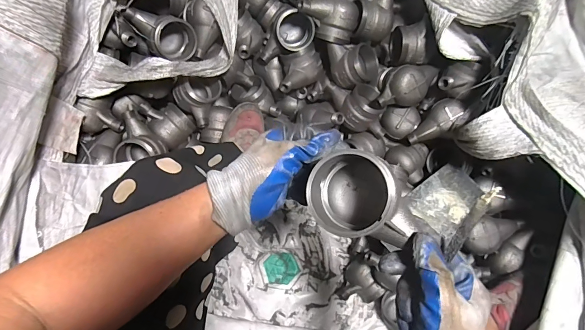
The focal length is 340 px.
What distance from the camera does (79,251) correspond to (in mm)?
275

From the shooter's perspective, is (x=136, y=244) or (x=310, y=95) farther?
(x=310, y=95)

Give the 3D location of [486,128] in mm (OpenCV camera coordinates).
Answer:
(311, -59, 549)

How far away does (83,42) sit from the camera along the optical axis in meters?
0.587

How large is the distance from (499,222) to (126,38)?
0.800 metres

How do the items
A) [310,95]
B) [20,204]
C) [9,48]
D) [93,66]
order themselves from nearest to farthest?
1. [9,48]
2. [20,204]
3. [93,66]
4. [310,95]

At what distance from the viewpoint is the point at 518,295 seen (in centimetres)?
60.9

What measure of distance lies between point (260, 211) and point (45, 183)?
39.0 centimetres

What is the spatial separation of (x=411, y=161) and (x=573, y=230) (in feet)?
0.972

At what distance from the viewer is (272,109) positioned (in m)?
0.748

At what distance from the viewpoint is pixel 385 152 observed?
2.521 feet

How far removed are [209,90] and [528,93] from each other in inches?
23.00

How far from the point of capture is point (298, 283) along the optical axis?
75.1 centimetres

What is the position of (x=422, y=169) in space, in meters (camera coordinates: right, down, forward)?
(0.292, 0.010, 0.771)

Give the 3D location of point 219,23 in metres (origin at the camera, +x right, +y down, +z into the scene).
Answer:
(-0.139, -0.271, 0.661)

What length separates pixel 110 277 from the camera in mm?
266

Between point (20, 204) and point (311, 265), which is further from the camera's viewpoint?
point (311, 265)

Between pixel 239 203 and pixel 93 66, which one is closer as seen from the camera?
pixel 239 203

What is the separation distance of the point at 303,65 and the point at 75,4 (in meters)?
0.409

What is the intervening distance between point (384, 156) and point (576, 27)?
1.271ft

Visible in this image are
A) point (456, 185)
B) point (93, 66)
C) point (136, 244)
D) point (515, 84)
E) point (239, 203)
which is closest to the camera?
point (136, 244)

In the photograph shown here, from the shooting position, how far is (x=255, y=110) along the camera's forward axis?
71.5 cm

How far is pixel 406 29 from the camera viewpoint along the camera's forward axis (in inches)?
26.61
